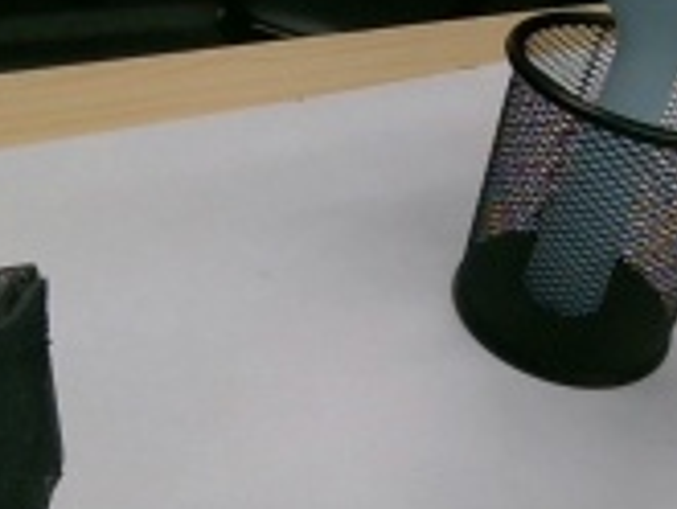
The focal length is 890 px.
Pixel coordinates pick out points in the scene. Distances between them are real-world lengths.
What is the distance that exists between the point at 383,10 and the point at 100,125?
75.1cm

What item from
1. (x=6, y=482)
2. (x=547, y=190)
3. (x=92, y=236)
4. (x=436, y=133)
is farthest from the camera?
(x=436, y=133)

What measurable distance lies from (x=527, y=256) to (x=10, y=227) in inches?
7.19

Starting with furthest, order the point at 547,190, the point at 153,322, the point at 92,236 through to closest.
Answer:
1. the point at 92,236
2. the point at 153,322
3. the point at 547,190

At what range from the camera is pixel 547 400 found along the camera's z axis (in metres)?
0.292

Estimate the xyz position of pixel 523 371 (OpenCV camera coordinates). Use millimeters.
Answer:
(64, 40, 302)

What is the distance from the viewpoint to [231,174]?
37.7cm

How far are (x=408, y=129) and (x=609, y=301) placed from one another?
0.567ft

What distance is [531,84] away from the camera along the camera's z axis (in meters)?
0.259

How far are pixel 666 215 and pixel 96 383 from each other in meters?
0.178

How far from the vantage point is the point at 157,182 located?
36.4 cm

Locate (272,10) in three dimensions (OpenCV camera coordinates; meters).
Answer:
(-0.074, -0.286, 1.076)

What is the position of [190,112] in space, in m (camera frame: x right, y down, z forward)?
(-0.071, -0.069, 0.453)

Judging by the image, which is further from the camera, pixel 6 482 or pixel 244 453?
pixel 244 453

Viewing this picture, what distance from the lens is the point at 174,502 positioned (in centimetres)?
24.3

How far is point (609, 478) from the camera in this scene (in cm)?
26.7

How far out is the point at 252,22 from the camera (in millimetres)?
1069

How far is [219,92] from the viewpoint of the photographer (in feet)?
1.549

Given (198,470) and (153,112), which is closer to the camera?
(198,470)

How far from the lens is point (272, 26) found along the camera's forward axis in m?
1.059

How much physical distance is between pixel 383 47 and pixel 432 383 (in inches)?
12.07

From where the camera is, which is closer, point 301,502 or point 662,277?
point 301,502

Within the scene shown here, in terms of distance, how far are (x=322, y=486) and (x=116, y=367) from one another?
7.6 centimetres
